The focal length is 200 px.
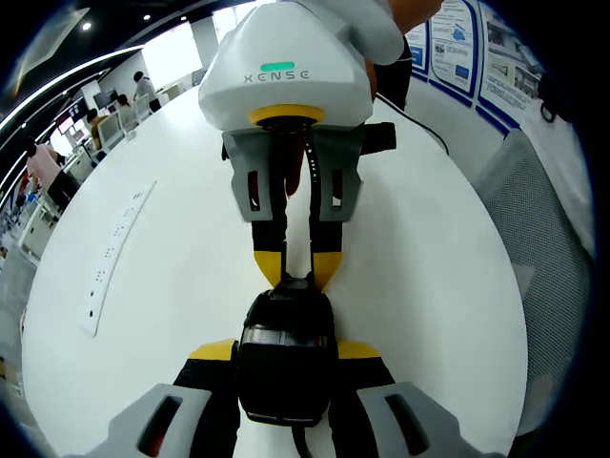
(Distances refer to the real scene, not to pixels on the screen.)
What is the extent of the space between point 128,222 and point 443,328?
463 mm

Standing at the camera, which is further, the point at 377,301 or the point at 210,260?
the point at 210,260

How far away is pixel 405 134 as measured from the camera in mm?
335

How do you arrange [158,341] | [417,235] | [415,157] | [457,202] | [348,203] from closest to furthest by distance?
[348,203]
[158,341]
[417,235]
[457,202]
[415,157]

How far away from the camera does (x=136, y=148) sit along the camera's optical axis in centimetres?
50.1

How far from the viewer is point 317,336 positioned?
0.079 metres

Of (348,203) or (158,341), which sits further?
(158,341)

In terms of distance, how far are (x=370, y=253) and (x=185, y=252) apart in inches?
8.14

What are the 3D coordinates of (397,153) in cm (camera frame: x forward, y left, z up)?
(29.0, -18.4, 15.4)

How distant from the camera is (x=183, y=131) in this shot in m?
0.471

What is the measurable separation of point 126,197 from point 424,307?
1.748 ft

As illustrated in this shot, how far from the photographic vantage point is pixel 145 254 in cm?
22.3

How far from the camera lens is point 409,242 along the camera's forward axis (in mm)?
193

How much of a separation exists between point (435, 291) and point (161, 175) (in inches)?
18.98

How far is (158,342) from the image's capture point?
0.157 metres

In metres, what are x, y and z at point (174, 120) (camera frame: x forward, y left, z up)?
(0.584, 0.456, 0.473)

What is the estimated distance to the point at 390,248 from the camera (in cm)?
19.2

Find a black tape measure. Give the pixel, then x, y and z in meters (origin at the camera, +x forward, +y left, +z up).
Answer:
(287, 358), at (0.073, 0.002, -0.047)
